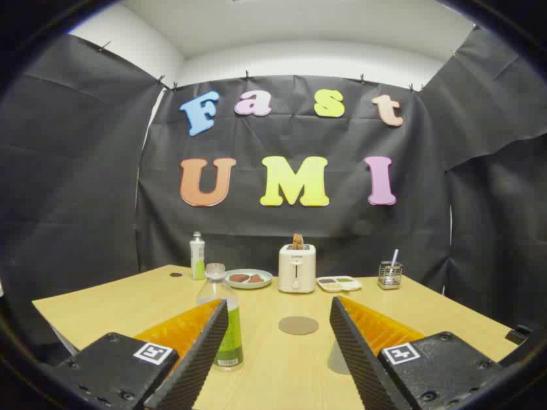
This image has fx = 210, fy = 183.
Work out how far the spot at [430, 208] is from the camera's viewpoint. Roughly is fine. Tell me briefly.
That's 90 cm.

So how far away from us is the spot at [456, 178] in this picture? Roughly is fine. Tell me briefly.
That's 81 cm.

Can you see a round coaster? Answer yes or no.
yes

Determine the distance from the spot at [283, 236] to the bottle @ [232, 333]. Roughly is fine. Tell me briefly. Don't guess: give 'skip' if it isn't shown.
Somewhere around 73 cm.

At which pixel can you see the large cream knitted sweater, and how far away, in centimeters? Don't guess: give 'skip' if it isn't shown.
skip

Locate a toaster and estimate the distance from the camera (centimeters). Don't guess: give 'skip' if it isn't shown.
[297, 268], 64 cm

